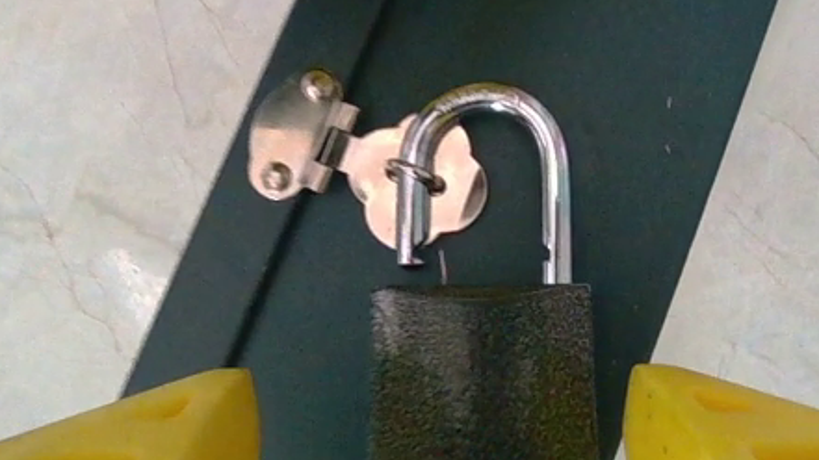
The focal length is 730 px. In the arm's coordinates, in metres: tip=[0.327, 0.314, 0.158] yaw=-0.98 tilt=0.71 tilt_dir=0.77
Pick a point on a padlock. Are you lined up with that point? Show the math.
Padlock: at (481, 388)
Going straight down, the gripper lands at: (441, 405)
Gap right in the picture ≈ 0.005 m
Gap up in the picture ≈ 0.002 m
Picture right, in the arm's axes = (cos(yaw), sin(yaw)) = (cos(-0.98), sin(-0.98)) = (0.557, -0.830)
Picture up, in the arm's axes = (-sin(yaw), cos(yaw)) = (0.830, 0.557)
Move = gap right × picture right + gap up × picture up = 0.005 × (0.557, -0.830) + 0.002 × (0.830, 0.557) = (0.004, -0.003) m
Goal = tip + move = (0.327, 0.314) + (0.004, -0.003) = (0.331, 0.311) m
Distance to move = √(0.004² + (-0.003)²) = 0.005 m
Lined up (within 0.02 m)? 0.005 < 0.02, so yes
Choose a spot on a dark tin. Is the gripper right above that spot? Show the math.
Dark tin: at (680, 0)
Going straight down, the gripper lands at: (441, 405)
Gap right in the picture ≈ 0.038 m
Gap up in the picture ≈ 0.060 m
Picture right, in the arm's axes = (cos(yaw), sin(yaw)) = (cos(-0.98), sin(-0.98)) = (0.557, -0.830)
Picture up, in the arm's axes = (-sin(yaw), cos(yaw)) = (0.830, 0.557)
Move = gap right × picture right + gap up × picture up = 0.038 × (0.557, -0.830) + 0.060 × (0.830, 0.557) = (0.071, 0.002) m
Goal = tip + move = (0.327, 0.314) + (0.071, 0.002) = (0.398, 0.316) m
Distance to move = √(0.071² + 0.002²) = 0.071 m
Lined up (within 0.02 m)? 0.071 ≥ 0.02, so no
